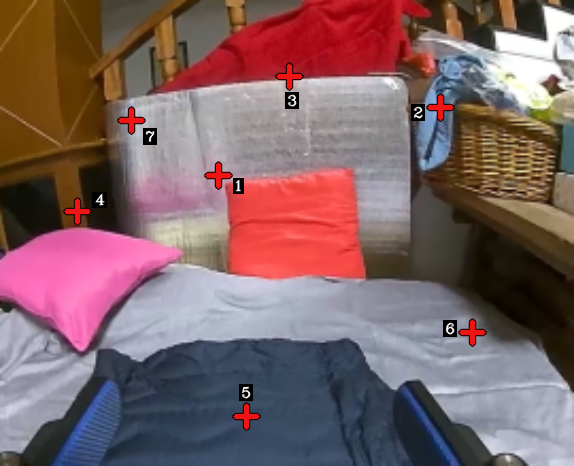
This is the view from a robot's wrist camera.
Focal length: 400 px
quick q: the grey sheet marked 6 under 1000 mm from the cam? Yes.
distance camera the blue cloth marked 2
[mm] 844
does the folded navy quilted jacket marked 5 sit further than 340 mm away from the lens Yes.
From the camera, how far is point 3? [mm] 1198
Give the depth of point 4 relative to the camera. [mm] 1124
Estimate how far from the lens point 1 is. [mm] 1292
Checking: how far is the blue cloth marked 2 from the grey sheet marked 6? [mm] 503
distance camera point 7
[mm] 1227
